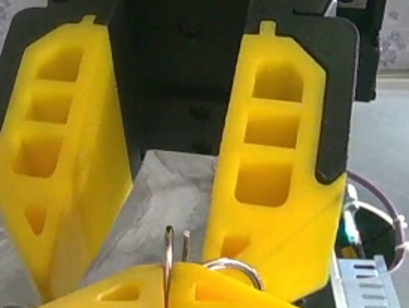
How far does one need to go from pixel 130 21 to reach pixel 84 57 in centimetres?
2.9

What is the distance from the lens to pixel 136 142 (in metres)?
0.18

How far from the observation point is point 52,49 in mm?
139

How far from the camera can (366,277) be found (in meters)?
0.51

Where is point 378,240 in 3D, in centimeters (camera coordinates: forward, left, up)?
(54.6, -15.3, -7.4)

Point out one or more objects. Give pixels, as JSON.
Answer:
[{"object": "keyring", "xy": [169, 247]}]

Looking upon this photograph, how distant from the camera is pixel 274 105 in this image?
0.419ft

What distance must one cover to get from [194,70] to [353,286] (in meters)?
0.38

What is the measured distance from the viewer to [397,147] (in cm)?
65.4

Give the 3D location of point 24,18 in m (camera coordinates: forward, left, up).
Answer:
(0.144, 0.046, 0.034)

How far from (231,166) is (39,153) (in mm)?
45

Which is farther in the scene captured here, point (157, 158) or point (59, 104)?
point (157, 158)

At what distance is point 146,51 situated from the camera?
0.17 metres

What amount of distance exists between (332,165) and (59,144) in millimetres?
59

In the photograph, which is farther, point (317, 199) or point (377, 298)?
point (377, 298)

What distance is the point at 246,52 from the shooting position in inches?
5.24

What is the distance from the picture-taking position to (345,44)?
13.3cm

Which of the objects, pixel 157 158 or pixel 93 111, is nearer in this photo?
pixel 93 111
